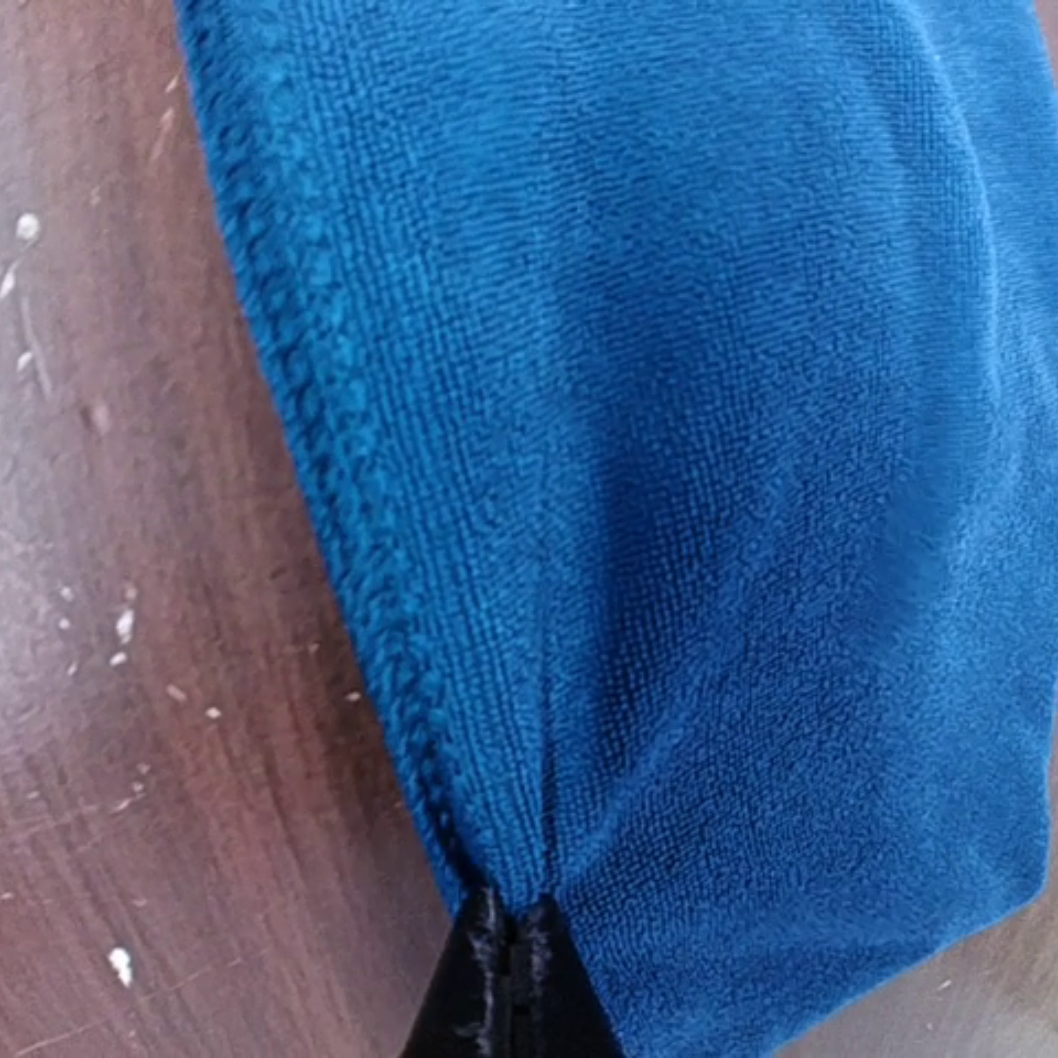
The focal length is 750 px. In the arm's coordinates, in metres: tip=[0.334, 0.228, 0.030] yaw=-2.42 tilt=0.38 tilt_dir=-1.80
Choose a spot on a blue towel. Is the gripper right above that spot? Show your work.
Blue towel: at (710, 444)
Spot straight below the gripper: (494, 891)
Offset right in the picture: about 0.032 m
Offset up in the picture: about 0.062 m
Picture right, in the arm's axes = (cos(yaw), sin(yaw)) = (cos(-2.42), sin(-2.42)) = (-0.751, -0.661)
Picture up, in the arm's axes = (-sin(yaw), cos(yaw)) = (0.661, -0.751)
Move = offset right * picture right + offset up * picture up = 0.032 * (-0.751, -0.661) + 0.062 * (0.661, -0.751) = (0.017, -0.068) m
New position = tip + move = (0.334, 0.228) + (0.017, -0.068) = (0.351, 0.160) m
Distance to move = sqrt(0.017^2 + (-0.068)^2) = 0.070 m
Lined up (within 0.02 m)? 0.070 >= 0.02, so no
